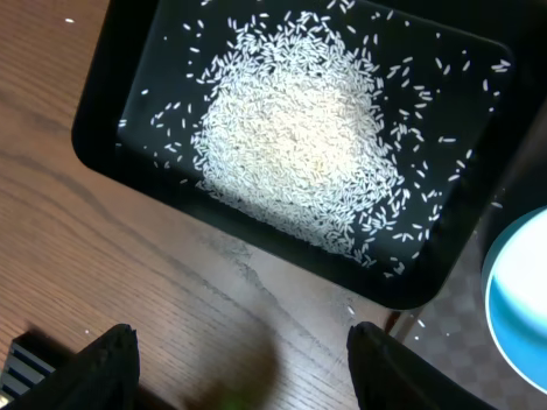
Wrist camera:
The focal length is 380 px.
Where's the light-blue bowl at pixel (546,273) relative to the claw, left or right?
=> right
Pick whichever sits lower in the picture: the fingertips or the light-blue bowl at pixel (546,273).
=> the fingertips
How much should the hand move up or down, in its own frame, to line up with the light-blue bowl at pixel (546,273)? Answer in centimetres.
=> down by 7.0 centimetres
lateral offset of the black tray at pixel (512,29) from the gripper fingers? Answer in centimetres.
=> right by 16.0 centimetres
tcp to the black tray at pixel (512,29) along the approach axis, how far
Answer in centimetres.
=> around 17.3 centimetres
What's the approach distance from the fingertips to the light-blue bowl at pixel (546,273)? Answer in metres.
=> around 0.128 metres
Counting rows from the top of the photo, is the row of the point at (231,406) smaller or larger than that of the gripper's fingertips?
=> larger
